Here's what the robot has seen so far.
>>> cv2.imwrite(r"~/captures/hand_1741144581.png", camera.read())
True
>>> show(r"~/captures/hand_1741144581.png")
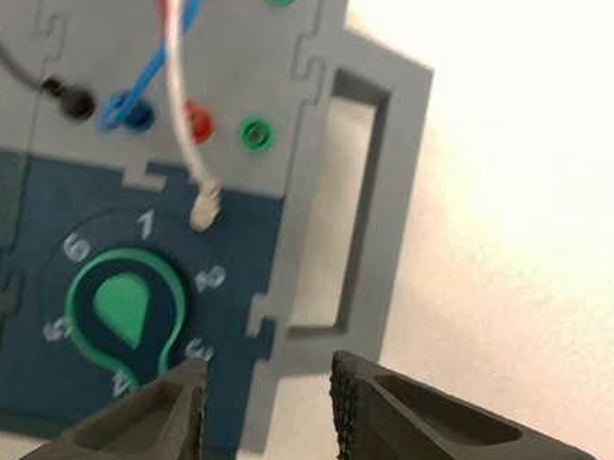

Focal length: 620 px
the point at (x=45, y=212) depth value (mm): 228
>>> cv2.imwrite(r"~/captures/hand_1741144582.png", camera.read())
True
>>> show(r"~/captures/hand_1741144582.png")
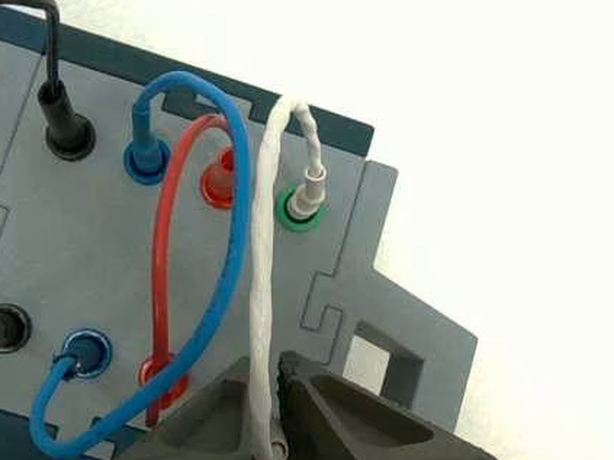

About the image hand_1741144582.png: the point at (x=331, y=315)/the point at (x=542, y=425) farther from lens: point at (x=542, y=425)
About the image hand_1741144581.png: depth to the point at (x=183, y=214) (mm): 233
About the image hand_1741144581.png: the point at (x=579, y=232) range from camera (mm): 339
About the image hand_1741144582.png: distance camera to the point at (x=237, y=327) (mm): 174
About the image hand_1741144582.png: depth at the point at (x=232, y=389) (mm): 110
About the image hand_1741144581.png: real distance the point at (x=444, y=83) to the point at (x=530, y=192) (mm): 72
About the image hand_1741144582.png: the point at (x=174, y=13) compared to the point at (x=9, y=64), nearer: point at (x=9, y=64)
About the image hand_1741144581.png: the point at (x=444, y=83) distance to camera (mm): 333
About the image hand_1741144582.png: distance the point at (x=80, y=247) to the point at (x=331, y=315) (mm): 74
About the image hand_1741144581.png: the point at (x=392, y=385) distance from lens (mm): 116
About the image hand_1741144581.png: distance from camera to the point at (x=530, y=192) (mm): 337
